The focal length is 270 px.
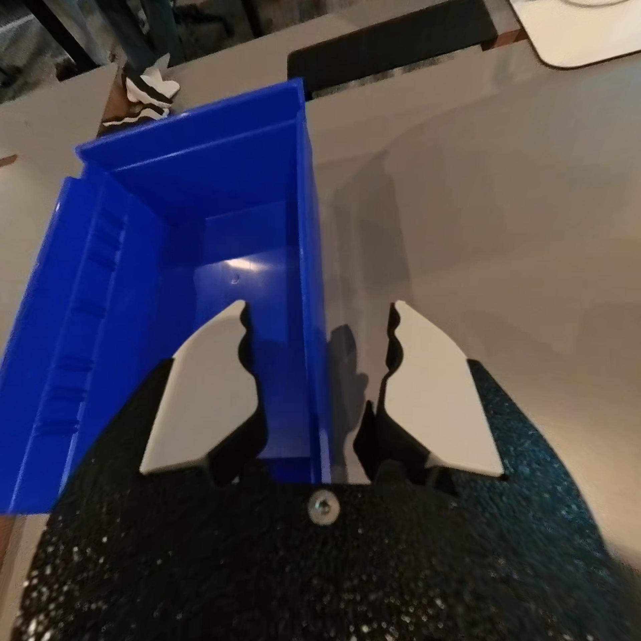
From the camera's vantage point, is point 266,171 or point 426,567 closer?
point 426,567

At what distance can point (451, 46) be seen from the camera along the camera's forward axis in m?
0.321

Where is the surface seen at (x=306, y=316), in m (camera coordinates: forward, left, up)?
(0.140, 0.007, 0.002)

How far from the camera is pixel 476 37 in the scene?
1.037ft

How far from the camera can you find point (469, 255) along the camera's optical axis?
23.6 centimetres

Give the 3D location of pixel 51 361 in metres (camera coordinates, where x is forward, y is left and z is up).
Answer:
(0.196, 0.196, -0.030)

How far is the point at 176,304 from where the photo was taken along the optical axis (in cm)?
28.8

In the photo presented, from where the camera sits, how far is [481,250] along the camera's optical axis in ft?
0.771

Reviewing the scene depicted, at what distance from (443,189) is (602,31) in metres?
0.237

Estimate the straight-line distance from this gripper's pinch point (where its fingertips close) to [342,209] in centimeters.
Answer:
17.6

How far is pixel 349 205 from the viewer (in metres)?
0.282

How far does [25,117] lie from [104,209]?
424 mm

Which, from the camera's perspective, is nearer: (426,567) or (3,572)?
(426,567)

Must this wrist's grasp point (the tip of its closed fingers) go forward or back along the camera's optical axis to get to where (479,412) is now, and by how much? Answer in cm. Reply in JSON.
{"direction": "back", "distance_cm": 7.2}

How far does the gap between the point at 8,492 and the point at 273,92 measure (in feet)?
1.067

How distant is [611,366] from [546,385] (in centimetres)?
4.4

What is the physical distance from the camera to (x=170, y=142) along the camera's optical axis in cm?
23.8

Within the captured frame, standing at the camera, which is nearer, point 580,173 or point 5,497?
point 5,497

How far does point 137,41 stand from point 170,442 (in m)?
2.126

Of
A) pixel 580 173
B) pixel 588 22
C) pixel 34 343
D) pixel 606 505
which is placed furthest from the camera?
pixel 588 22

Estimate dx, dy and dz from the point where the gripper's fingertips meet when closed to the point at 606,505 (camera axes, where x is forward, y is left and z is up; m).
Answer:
(0.021, -0.175, -0.123)

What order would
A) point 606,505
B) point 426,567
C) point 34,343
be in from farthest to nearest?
point 34,343 → point 606,505 → point 426,567

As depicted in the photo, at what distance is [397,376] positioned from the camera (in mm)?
83

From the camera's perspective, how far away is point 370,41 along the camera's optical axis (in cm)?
35.8

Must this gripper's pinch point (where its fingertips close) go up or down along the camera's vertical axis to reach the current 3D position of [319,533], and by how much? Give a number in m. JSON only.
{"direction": "down", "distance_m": 0.046}

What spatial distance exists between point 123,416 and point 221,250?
25.8 centimetres

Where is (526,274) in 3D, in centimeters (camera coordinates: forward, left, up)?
(22.0, -16.9, 3.8)
